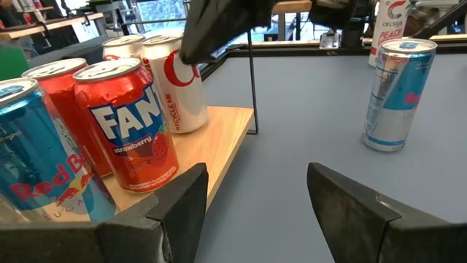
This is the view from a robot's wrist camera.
Operator: Tell me which way, left or right, the TCP should go for the red Fanta can at [128, 125].
A: right
B: left
Robot: B: left
Operator: Before grasping the white-and-red can at [175, 80], what lateral and vertical alignment move is needed?
A: left by 0.082m, up by 0.019m
B: right by 0.082m, up by 0.019m
Robot: A: left by 0.082m, up by 0.019m
Operator: Robot self-check: advance 0.4m in gripper direction; still short of the white-and-red can at [175, 80]?
A: Yes
B: No
Robot: B: No
Operator: Along the gripper's forward direction, how far do the fingertips have left to the red Fanta can at [128, 125]?
A: 0.092m
B: 0.060m
Robot: A: 0.092m
